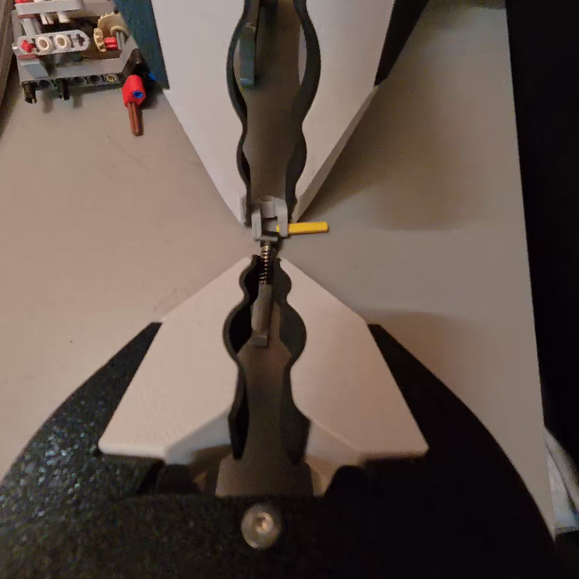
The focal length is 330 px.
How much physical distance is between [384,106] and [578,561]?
0.281 m

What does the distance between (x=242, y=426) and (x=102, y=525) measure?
1.33 inches

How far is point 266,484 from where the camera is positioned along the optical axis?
130 mm

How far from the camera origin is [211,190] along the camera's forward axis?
16.3 centimetres

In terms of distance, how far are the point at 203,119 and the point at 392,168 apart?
0.332 feet

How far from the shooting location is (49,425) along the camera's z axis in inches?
2.51

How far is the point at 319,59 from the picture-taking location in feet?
0.343

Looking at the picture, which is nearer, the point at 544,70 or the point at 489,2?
the point at 544,70

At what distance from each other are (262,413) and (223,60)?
0.126m

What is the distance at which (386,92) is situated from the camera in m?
0.185

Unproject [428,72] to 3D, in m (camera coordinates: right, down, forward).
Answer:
(0.074, -0.117, 0.190)

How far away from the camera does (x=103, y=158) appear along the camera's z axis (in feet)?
0.538

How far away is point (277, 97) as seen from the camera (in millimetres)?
180

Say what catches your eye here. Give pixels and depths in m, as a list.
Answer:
- brown axle (136, 121): 0.165 m
- grey shock absorber (261, 314): 0.147 m
- partly built model (69, 45): 0.153 m
- connector (268, 222): 0.160 m

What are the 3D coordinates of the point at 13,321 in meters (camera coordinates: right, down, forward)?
(-0.125, 0.015, 0.140)

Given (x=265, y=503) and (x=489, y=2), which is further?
(x=489, y=2)

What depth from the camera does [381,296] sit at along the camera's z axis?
0.508ft
